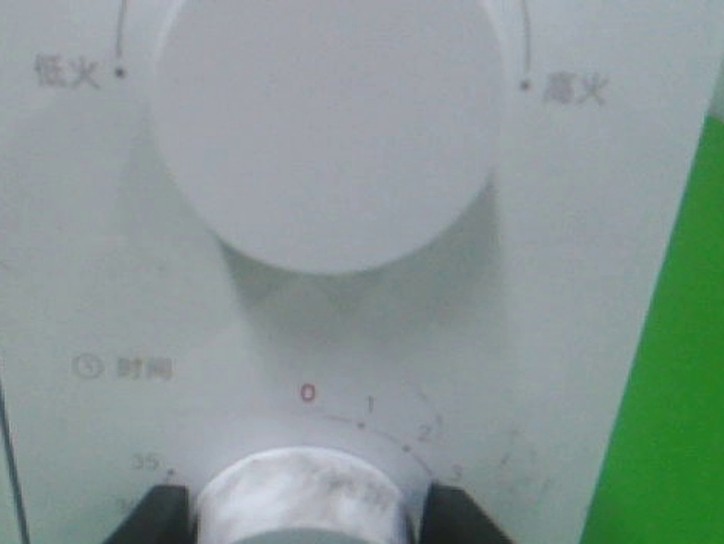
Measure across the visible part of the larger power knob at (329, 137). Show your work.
Actual size ≈ 3.6 cm
Edge pixels: (155, 137), (497, 137)
Apparent size = 497 - 155 = 342 px
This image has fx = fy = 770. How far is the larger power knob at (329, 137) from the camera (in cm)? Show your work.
Distance from the camera = focal length * actual size / apparent size = 770 * 3.6 / 342 = 8.1 cm
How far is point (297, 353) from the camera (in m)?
0.11
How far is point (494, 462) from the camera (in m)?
0.12
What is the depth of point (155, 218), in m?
0.10
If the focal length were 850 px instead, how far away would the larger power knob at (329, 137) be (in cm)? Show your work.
Distance from the camera = focal length * actual size / apparent size = 850 * 3.6 / 342 = 8.9 cm
